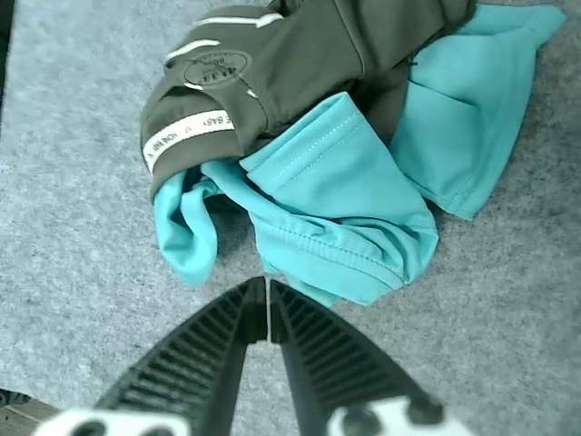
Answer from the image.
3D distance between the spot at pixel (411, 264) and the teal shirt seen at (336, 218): 5.4cm
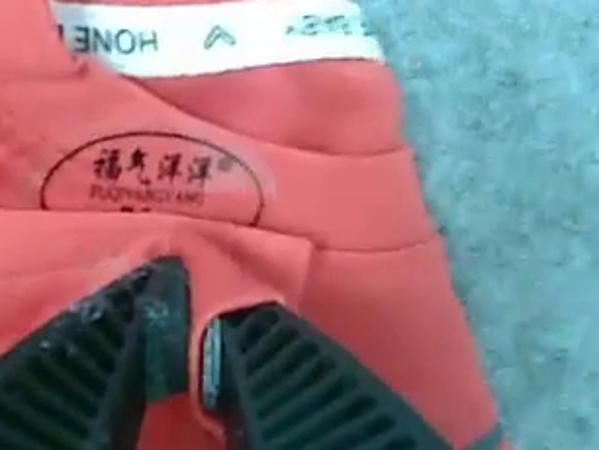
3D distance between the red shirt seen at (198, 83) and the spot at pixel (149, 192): 1.8cm
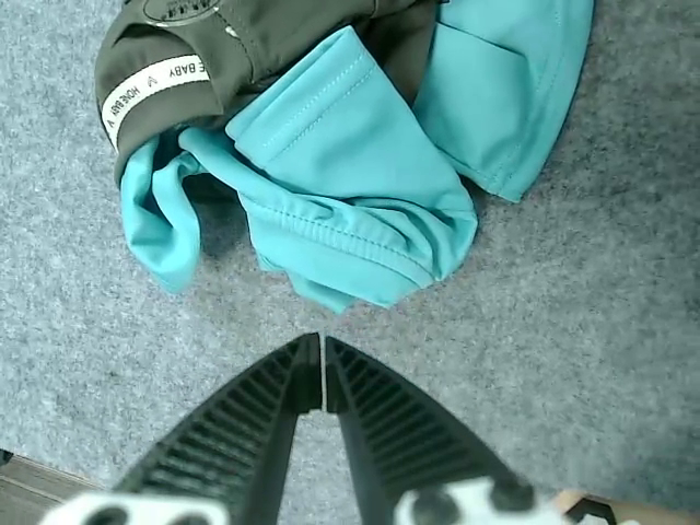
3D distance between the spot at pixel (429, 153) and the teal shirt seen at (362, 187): 3.2cm
